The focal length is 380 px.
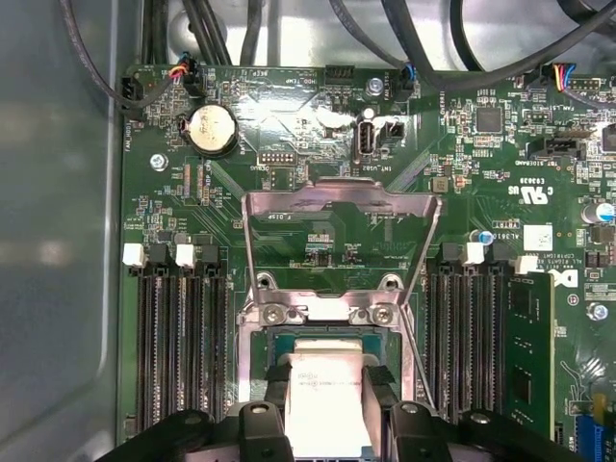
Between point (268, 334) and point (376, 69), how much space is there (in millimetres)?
127

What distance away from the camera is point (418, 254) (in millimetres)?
169

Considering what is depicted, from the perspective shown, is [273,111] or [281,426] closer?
[281,426]

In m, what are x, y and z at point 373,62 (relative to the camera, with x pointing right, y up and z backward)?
(0.032, 0.084, -0.183)

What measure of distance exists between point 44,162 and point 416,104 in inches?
5.79

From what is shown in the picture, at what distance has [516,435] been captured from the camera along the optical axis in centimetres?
9.5

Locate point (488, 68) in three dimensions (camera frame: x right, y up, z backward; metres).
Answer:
(0.089, 0.082, -0.185)

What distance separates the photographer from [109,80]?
15.9 centimetres

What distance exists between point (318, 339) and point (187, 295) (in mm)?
59

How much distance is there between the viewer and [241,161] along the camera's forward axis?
169 mm

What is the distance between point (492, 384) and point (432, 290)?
0.048 metres

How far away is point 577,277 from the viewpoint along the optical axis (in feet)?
0.559

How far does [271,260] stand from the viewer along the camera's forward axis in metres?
0.168

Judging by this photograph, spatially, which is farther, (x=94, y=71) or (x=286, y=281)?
(x=286, y=281)

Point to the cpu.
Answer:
(327, 398)

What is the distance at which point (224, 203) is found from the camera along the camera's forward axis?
16.8cm

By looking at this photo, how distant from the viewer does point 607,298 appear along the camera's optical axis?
170mm

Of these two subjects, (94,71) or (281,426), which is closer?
(281,426)
